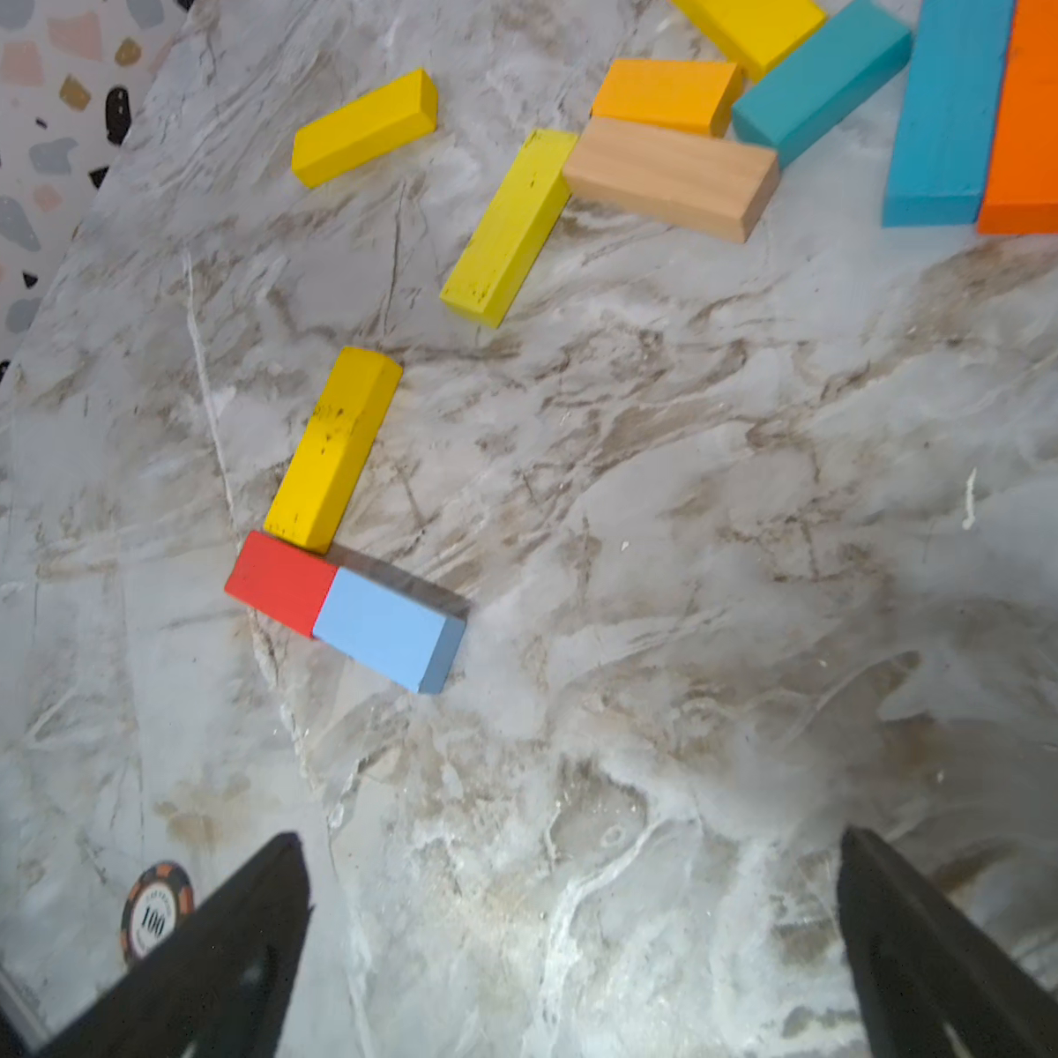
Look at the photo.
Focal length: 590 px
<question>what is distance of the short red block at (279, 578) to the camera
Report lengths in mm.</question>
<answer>Roughly 259 millimeters.</answer>
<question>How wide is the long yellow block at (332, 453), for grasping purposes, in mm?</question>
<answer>Something like 31 millimeters.</answer>
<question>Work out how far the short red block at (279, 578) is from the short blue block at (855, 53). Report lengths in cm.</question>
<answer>It's about 30.1 centimeters.</answer>
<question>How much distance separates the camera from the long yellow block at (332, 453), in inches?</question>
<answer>It's 10.6 inches away.</answer>
